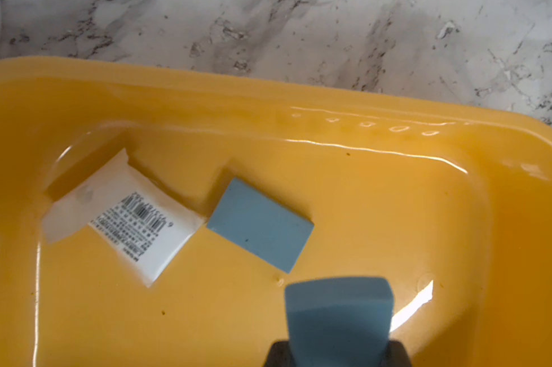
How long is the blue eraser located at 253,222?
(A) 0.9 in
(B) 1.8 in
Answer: B
